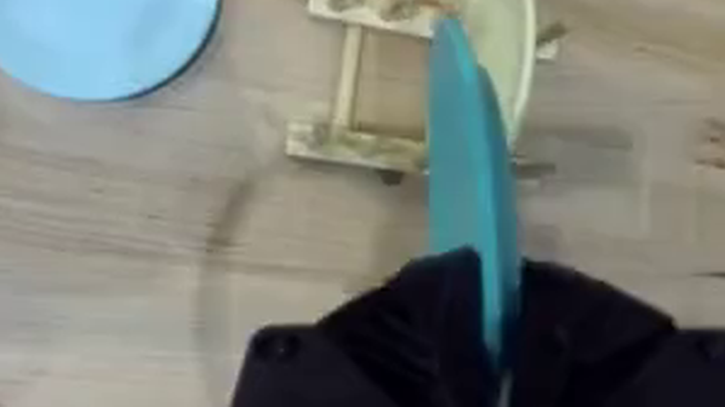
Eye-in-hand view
What is the distance between the camera and the surface at column 689, row 78?
A: 7.6 inches B: 4.9 inches C: 11.8 inches D: 18.4 inches
D
Need depth of the surface at column 612, row 32 from the camera.
A: 7.9 inches B: 5.2 inches C: 18.2 inches D: 12.0 inches
C
For this image, determine the depth of the surface at column 384, row 107.
A: 17.7 inches B: 79.8 inches C: 8.4 inches D: 37.6 inches
A
So how far away from us is the surface at column 178, row 18 in this picture?
A: 17.1 inches B: 79.3 inches C: 36.9 inches
A
Could you estimate how far the surface at column 47, row 296 is from the camera?
A: 5.2 inches B: 11.6 inches C: 7.7 inches D: 17.3 inches
D
Depth to the surface at column 314, row 165, please.
A: 17.7 inches B: 79.6 inches C: 168.7 inches D: 37.5 inches
A
Depth estimate for the surface at column 406, row 221, please.
A: 17.8 inches B: 10.2 inches C: 31.2 inches
A
